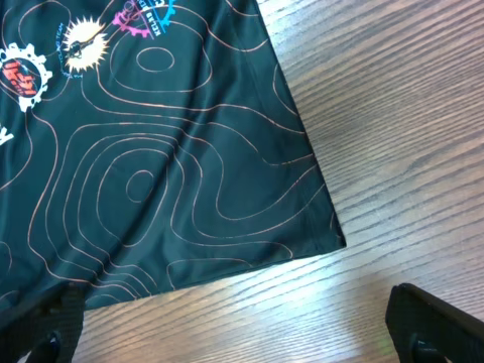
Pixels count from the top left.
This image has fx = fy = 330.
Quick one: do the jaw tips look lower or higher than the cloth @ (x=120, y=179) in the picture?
The jaw tips are lower in the picture.
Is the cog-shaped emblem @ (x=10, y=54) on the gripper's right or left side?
Easy: left.
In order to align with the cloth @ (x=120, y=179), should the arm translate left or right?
Left.
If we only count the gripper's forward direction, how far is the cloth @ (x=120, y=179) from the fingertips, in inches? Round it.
It's 6 inches.
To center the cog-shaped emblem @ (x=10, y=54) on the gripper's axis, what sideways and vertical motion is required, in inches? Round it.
It's 6 inches left and 2 inches up.
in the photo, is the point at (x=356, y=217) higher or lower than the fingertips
The point at (x=356, y=217) is higher in the photo.
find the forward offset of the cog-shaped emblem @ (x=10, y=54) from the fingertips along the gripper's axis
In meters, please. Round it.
Something like 0.17 meters.
